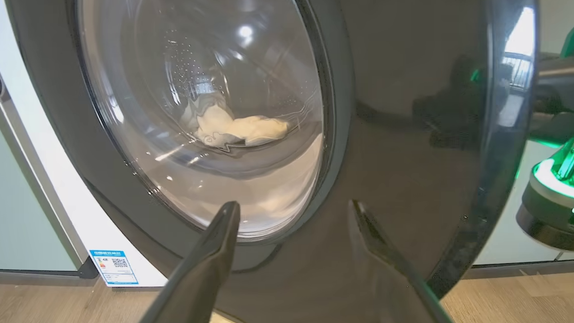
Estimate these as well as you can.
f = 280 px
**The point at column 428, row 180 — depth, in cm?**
The camera is 10.3 centimetres from the point at column 428, row 180.

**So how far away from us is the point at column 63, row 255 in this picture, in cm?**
54.2 centimetres, roughly.

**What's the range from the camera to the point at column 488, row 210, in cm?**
Depth: 9.3 centimetres.

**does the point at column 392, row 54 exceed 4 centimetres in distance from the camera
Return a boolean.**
True

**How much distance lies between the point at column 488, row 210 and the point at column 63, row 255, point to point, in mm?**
Somewhere around 701 millimetres.

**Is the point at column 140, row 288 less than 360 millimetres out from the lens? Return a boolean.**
False

